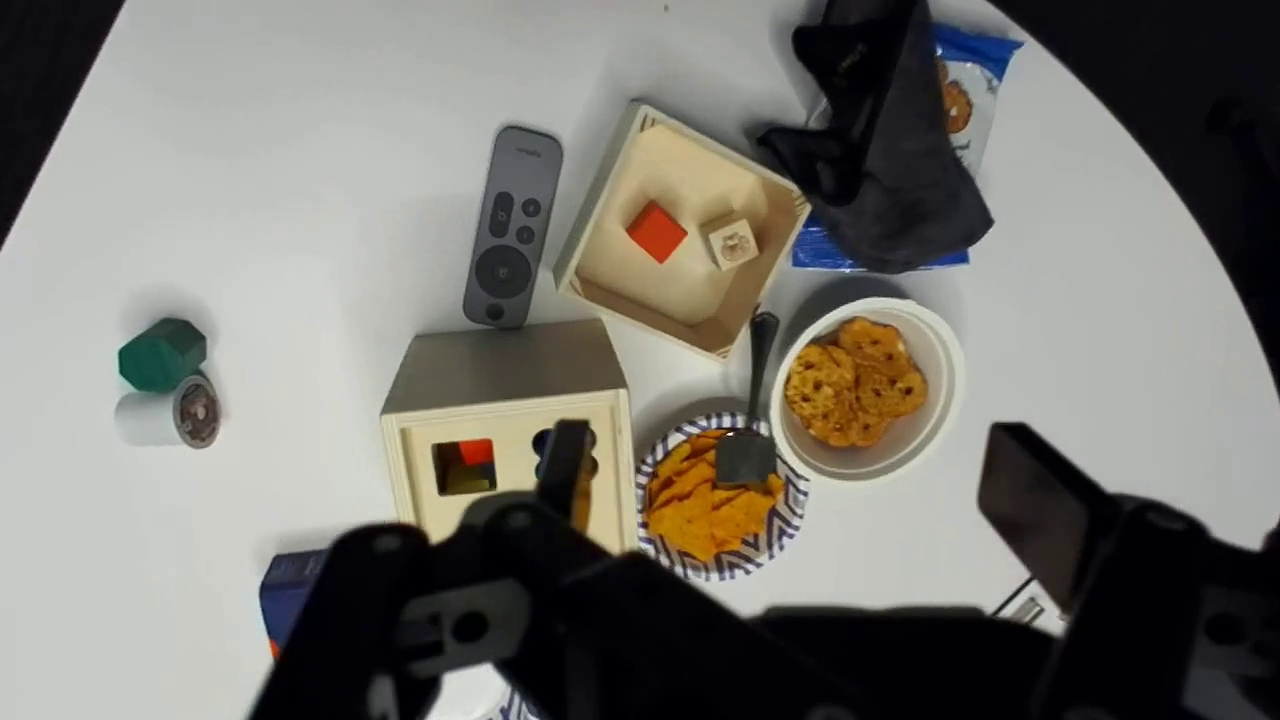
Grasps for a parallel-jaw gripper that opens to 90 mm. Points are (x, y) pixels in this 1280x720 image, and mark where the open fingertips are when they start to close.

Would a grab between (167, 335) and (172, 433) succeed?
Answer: No

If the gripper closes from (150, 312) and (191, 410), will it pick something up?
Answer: No

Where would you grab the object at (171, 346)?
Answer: [[110, 377], [219, 386]]

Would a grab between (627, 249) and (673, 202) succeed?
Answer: Yes

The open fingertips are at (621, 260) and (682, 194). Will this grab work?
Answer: Yes

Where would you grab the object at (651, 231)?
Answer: [[625, 205], [679, 253]]

